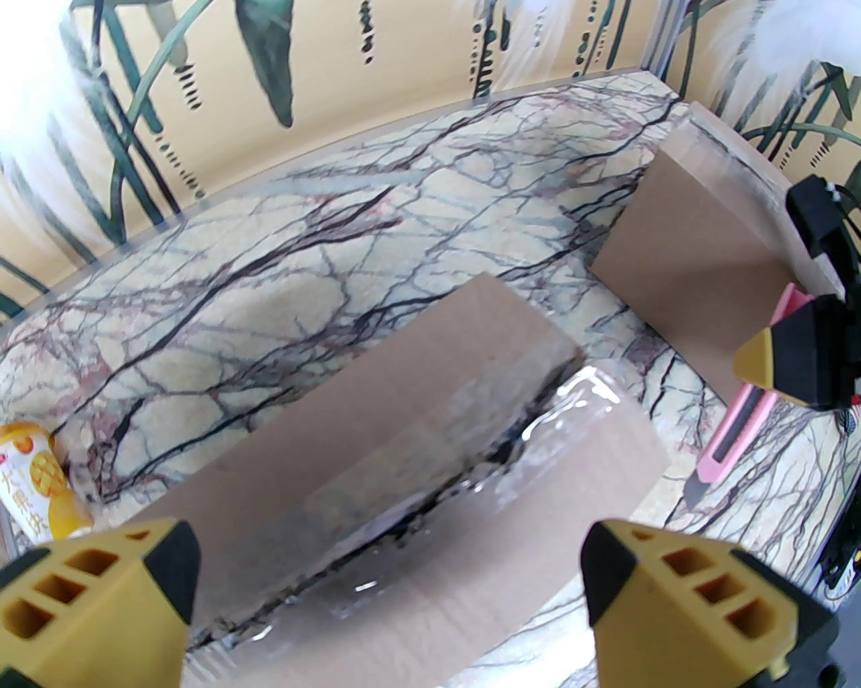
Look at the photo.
The gripper is over the pink utility knife located at (738,431) and must go to the yellow drink cup located at (33,482). Which way across the image should it move, right or left?
Answer:
left
Swinging the camera left or right: which one points it more away from the pink utility knife located at (738,431)?
Answer:
left
